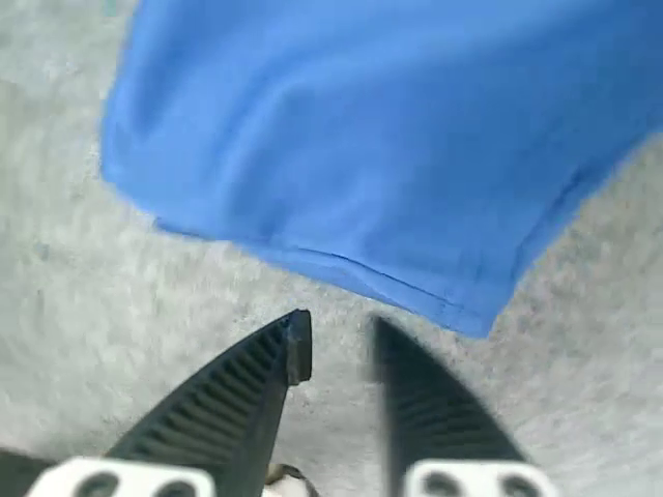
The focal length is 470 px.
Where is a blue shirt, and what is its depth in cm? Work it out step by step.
Position in the image: (394, 134)
Edges: (101, 168), (613, 168)
Size in pixels = 613 - 101 = 512 px
Actual size ~ 20.5 cm
Depth = focal length * actual size / size in pixels = 470 * 20.5 / 512 = 18.8 cm
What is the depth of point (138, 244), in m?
0.205
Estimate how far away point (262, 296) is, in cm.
21.5
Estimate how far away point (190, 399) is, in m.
0.094
